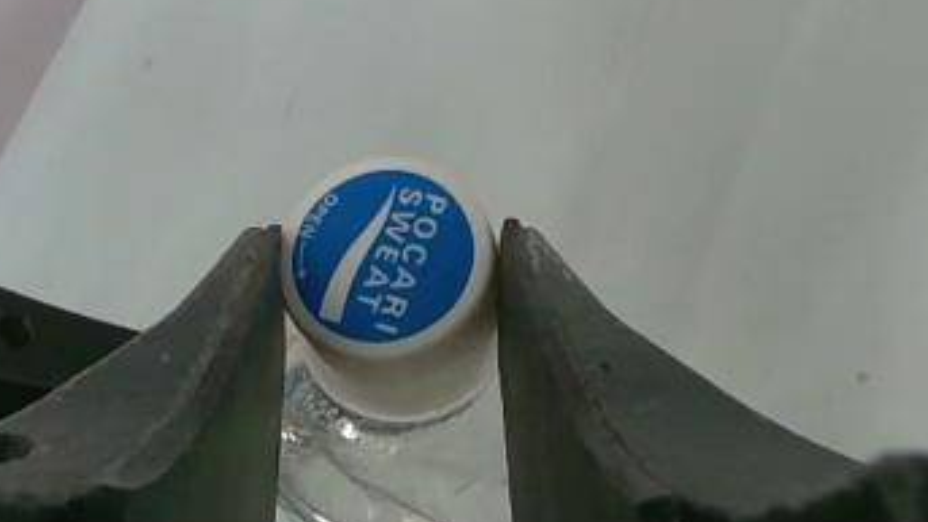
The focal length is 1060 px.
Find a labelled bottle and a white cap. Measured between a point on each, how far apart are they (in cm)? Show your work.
Labelled bottle: pixel (393, 415), depth ~ 14.7 cm
White cap: pixel (385, 252), depth ~ 13.8 cm
Gap across the image ~ 2.4 cm
Depth gap = 14.7 - 13.8 = 0.9 cm
Total distance = sqrt(gap across the image**2 + depth gap**2) = sqrt(2.4**2 + 0.9**2) = 2.6 cm
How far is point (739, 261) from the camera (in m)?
0.427
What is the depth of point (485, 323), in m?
0.139
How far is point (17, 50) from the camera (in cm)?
80.0
